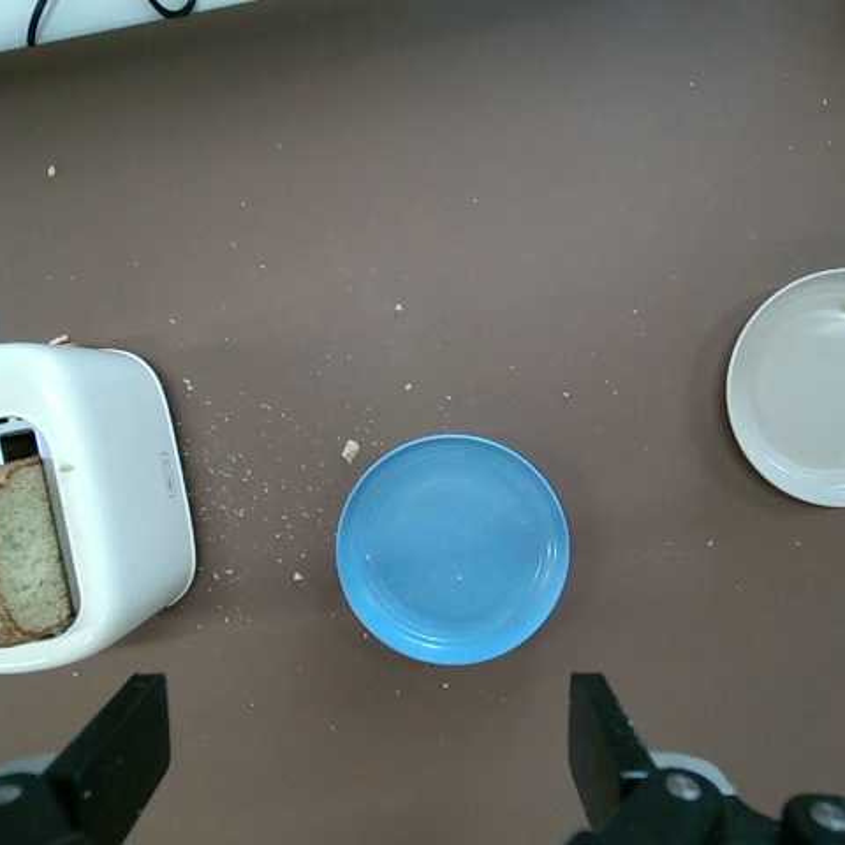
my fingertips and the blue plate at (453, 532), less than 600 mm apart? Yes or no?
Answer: Yes.
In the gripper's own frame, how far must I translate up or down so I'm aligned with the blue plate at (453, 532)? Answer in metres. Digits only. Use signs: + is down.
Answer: 0.064
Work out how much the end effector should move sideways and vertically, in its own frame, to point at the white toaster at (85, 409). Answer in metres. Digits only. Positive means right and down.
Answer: -0.213, -0.050
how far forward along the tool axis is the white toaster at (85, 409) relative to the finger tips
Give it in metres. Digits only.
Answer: 0.300
